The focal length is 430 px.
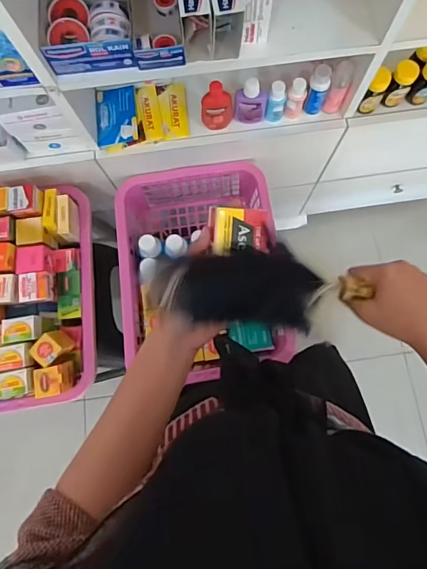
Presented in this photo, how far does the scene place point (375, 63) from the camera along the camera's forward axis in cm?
60.7

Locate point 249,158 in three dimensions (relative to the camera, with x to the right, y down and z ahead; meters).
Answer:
(0.077, -0.272, 0.873)

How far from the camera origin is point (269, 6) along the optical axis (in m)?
0.490

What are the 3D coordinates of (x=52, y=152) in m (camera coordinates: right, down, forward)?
(-0.302, -0.252, 0.774)

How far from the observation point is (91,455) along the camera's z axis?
0.420 meters

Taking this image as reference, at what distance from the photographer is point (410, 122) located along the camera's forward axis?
0.845 meters

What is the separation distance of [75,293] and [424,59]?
782 mm

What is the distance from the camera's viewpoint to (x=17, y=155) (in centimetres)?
75.5

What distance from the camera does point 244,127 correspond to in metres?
0.785

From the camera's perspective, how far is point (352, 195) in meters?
1.279

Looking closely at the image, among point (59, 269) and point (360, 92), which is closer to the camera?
point (360, 92)

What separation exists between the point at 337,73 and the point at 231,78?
222mm

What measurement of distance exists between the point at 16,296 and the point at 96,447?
448 mm

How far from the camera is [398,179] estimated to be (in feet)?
3.867

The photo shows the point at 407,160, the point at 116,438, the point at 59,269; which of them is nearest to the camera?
the point at 116,438

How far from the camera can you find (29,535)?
0.395 metres

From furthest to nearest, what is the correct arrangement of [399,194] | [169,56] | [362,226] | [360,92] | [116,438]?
[362,226] > [399,194] > [360,92] > [169,56] > [116,438]

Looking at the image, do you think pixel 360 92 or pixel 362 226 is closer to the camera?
pixel 360 92

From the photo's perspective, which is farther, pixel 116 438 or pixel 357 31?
pixel 357 31

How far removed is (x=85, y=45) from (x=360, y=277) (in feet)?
1.481

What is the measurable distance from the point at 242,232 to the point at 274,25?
355mm

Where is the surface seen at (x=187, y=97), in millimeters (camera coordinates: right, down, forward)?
(-51, -367, 779)

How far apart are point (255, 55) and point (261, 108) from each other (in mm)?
162
